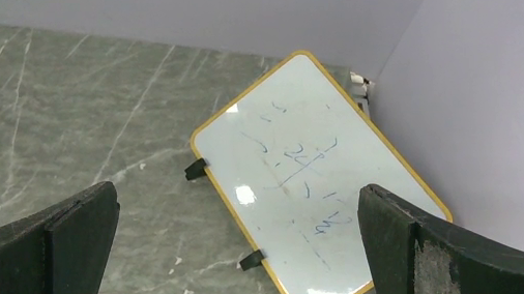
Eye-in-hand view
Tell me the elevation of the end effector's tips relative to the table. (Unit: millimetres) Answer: Roughly 384 millimeters
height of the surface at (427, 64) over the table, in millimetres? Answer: Roughly 142 millimeters
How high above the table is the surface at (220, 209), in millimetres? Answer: Roughly 0 millimeters
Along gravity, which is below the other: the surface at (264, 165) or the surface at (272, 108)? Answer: The surface at (264, 165)
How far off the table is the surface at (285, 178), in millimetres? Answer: Roughly 71 millimeters
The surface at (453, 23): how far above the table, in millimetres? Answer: Roughly 213 millimeters
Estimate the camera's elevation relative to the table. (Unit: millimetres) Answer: Roughly 516 millimeters
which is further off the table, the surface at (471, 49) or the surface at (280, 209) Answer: The surface at (471, 49)
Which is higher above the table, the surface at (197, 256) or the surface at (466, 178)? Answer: The surface at (466, 178)
